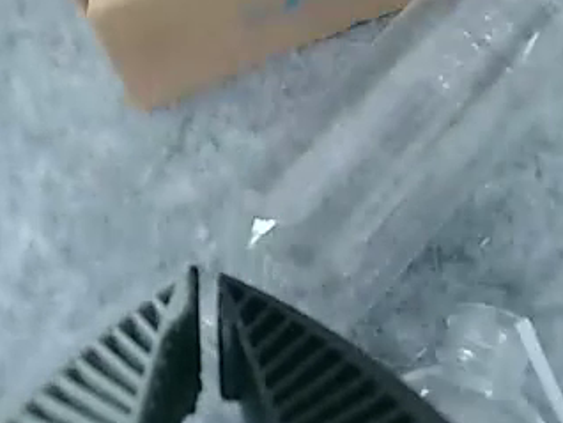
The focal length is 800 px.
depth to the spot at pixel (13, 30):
234 millimeters.
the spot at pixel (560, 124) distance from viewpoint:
193 millimeters.
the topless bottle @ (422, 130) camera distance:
192 millimeters.
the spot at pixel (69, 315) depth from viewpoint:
212 millimeters.
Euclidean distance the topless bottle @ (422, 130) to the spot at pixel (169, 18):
66 millimeters.
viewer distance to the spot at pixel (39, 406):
98 millimeters.
